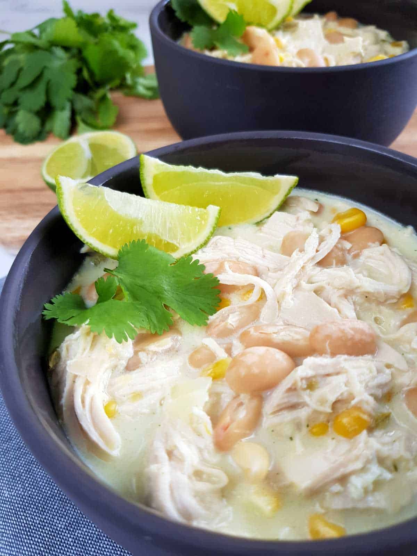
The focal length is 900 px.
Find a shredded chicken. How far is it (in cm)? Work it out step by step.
Position in the image: (187, 461)
Opposite edges: (183, 384), (191, 522)
Apparent span = sqrt((191 - 183)^2 + (522 - 384)^2) = 138 px
Real span ≈ 3.7 cm
Depth = focal length * real span / apparent span = 900 * 3.7 / 138 = 24.1 cm
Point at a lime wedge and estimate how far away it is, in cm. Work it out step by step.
Position in the image: (132, 219)
Opposite edges: (58, 204), (212, 233)
Apparent span = sqrt((212 - 58)^2 + (233 - 204)^2) = 157 px
Real span ≈ 5.1 cm
Depth = focal length * real span / apparent span = 900 * 5.1 / 157 = 29.2 cm
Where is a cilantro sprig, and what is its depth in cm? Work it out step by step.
Position in the image: (142, 296)
Opposite edges: (42, 312), (217, 280)
Apparent span = sqrt((217 - 42)^2 + (312 - 280)^2) = 178 px
Real span ≈ 5.5 cm
Depth = focal length * real span / apparent span = 900 * 5.5 / 178 = 27.8 cm
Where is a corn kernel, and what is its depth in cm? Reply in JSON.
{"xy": [324, 528], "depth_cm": 22.9}
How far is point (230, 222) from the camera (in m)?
0.314
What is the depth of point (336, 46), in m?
0.406
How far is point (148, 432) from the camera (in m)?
0.252
